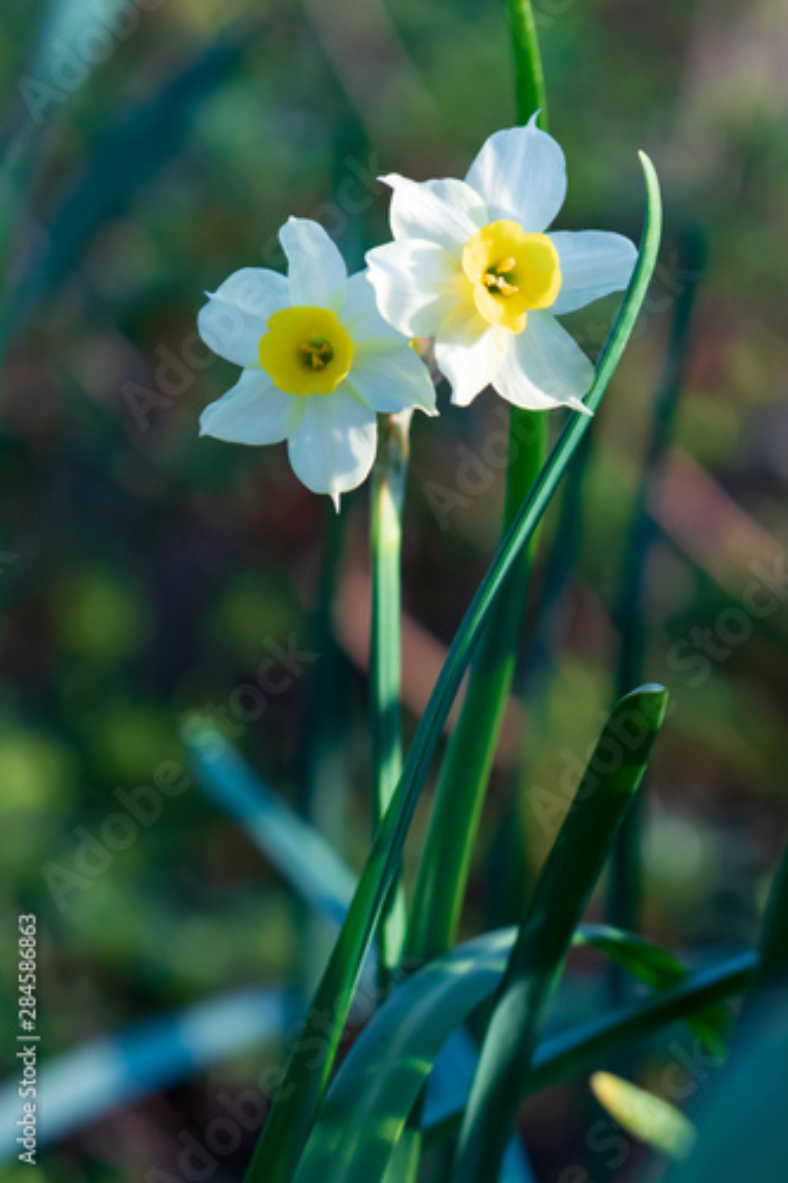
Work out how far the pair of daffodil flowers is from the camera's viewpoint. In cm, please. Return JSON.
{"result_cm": 24.4}
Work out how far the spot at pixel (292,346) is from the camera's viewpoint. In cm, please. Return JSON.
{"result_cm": 25.5}
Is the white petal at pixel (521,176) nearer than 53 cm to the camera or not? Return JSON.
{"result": true}
